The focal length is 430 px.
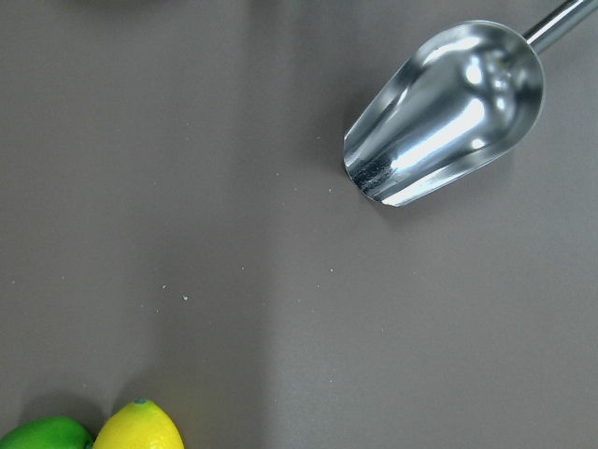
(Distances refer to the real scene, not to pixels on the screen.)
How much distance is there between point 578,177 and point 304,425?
11.44 inches

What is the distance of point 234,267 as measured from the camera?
1.134 ft

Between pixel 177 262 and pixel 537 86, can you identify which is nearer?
pixel 537 86

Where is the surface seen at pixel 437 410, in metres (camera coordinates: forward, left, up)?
(0.340, -0.108, -0.147)

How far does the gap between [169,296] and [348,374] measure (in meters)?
0.16

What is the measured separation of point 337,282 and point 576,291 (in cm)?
18.5

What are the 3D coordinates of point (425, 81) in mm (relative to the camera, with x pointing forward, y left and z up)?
(312, -91, 102)

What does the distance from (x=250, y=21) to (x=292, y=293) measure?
220 mm

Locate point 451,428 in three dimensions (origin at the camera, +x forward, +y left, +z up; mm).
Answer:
(339, -119, -162)

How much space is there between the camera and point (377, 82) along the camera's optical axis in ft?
1.12

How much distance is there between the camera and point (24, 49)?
13.89 inches

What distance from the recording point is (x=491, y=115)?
1.026ft

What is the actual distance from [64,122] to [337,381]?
0.995 ft

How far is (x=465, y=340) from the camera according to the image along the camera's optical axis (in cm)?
33.9

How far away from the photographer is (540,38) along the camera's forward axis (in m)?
0.29

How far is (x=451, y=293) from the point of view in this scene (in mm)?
339

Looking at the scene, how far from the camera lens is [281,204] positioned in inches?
13.57

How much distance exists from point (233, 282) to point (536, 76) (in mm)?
266

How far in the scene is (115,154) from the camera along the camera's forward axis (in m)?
0.35

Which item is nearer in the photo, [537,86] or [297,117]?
[537,86]

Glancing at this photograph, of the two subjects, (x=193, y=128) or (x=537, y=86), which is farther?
(x=193, y=128)
